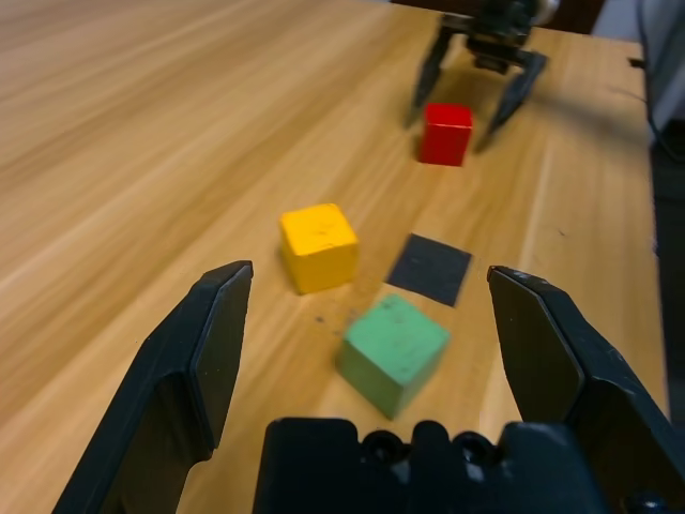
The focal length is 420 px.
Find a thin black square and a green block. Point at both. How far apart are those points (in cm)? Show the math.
Thin black square: at (429, 268), depth ≈ 29.6 cm
Green block: at (393, 347), depth ≈ 20.6 cm
Offset in the image plane ≈ 5.2 cm
Depth offset = 29.6 − 20.6 = 9.0 cm
Total distance = √(offset in the image plane² + depth offset²) = √(5.2² + 9.0²) = 10.4 cm
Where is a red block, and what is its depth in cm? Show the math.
Position in the image: (447, 127)
Edge pixels: (443, 164), (449, 104)
Span in pixels = √((449 − 443)² + (164 − 104)²) = 60 px
Physical span ≈ 5.4 cm
Distance = focal length × physical span ÷ span in pixels = 420 × 5.4 ÷ 60 = 37.8 cm
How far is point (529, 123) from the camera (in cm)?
44.7
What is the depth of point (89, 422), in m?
0.212
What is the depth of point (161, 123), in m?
0.424
